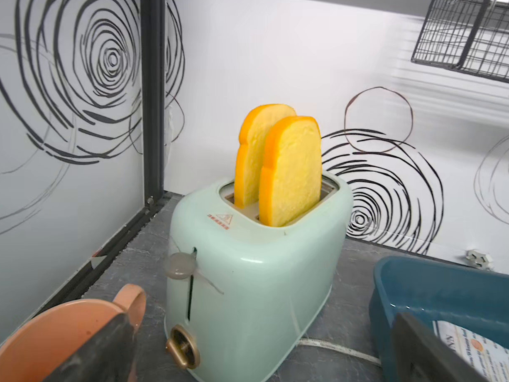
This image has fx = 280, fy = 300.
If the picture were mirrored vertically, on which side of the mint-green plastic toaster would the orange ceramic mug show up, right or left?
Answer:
left
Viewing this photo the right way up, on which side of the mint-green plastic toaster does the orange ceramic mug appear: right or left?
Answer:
left
